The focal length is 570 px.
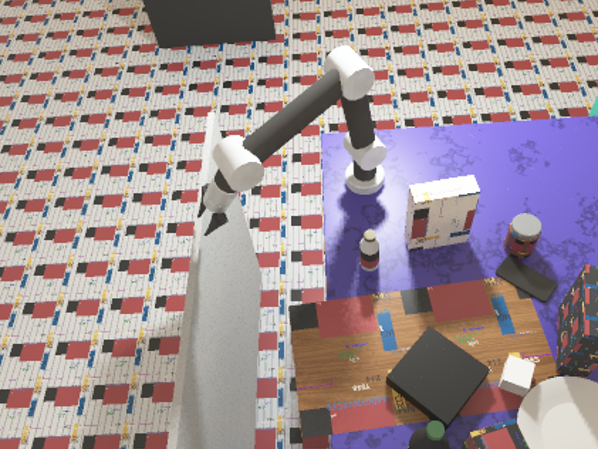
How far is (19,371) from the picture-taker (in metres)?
2.370

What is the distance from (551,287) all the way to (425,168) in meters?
0.499

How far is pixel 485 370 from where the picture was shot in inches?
50.24

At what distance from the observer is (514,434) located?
3.538 ft

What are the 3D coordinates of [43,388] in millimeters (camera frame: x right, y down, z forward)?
(-1031, 662, 2316)

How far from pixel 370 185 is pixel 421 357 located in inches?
21.07

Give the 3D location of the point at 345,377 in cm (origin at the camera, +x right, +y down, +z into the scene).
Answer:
(11.1, 36.2, 134.5)

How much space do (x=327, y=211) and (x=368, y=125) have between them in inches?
11.45

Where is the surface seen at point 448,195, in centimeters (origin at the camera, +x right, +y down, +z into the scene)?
(35.7, -7.0, 136.1)

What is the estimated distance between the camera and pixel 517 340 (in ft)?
4.452

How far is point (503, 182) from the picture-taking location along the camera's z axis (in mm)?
1637

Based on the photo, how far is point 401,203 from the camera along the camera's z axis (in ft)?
5.339

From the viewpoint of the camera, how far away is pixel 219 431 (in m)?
1.566

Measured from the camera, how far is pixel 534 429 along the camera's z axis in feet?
4.020

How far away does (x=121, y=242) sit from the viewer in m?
2.709
